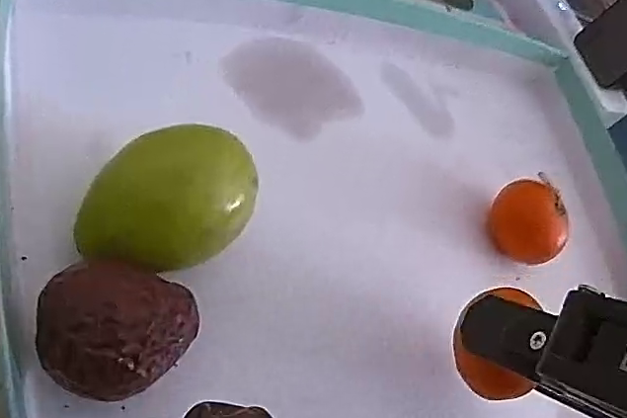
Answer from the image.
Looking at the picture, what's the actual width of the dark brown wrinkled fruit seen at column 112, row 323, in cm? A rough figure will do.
Something like 4 cm.

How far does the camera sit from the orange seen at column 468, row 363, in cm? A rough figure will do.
Depth: 18 cm.

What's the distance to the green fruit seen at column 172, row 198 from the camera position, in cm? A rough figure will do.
About 15 cm from the camera.

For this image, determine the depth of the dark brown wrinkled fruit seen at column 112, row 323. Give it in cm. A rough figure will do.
I'd say 14 cm.

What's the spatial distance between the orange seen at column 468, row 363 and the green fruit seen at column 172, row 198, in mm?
Best guess: 104 mm.

